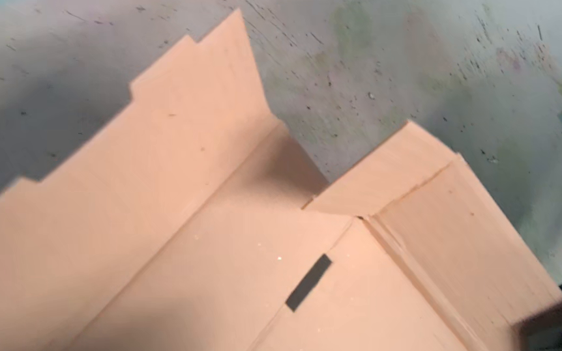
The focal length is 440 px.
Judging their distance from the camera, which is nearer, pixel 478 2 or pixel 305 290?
pixel 305 290

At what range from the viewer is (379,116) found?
0.831 feet

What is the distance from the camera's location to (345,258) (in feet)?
0.49

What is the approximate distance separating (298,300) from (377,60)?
0.17m

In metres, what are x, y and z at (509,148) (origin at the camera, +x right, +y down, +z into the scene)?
(0.160, -0.018, 0.306)

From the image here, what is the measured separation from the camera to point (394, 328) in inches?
6.15

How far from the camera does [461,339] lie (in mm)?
165

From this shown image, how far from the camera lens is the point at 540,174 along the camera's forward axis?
1.031 feet

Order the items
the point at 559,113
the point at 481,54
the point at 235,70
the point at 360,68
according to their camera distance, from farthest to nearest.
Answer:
the point at 559,113, the point at 481,54, the point at 360,68, the point at 235,70

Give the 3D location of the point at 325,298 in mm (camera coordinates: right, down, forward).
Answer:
(15, 38, 147)

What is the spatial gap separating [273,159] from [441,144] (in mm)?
52

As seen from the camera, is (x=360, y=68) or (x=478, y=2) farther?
(x=478, y=2)

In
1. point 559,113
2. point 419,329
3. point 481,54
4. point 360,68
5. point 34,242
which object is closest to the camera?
point 34,242

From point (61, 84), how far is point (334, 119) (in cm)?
13.1

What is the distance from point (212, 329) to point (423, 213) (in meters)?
0.08

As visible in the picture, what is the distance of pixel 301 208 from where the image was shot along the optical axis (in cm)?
14.5

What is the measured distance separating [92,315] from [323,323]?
0.234 ft

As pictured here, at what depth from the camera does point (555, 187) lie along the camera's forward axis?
0.32m

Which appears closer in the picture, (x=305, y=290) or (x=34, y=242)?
(x=34, y=242)

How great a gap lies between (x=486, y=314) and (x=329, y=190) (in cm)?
7.7

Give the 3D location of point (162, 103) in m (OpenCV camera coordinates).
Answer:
(-0.029, -0.016, 0.105)

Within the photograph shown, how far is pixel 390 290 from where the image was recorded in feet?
0.51

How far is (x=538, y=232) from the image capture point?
0.948ft
